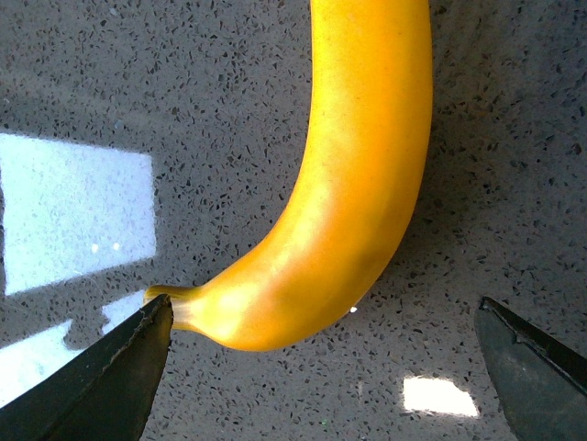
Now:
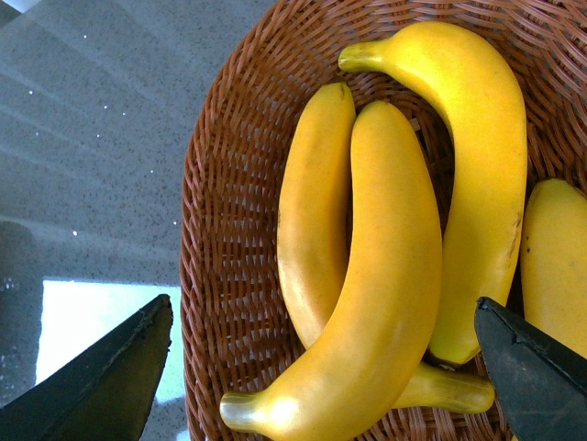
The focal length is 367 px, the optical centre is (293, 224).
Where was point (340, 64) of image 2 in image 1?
out of view
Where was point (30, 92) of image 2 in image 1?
out of view
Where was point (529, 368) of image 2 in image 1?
on the gripper
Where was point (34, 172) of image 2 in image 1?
out of view
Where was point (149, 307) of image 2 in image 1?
on the gripper
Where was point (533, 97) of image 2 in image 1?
out of view
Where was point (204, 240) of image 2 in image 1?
out of view
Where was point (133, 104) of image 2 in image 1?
out of view
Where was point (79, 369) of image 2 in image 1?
on the gripper
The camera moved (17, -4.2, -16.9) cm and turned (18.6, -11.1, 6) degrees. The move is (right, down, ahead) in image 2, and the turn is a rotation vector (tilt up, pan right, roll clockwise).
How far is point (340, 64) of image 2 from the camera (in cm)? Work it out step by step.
Same point in image 1: out of view, so can't triangulate
Estimated depth ≈ 22.5 cm
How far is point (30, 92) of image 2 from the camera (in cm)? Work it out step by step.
Same point in image 1: out of view, so can't triangulate
Estimated depth ≈ 45.3 cm
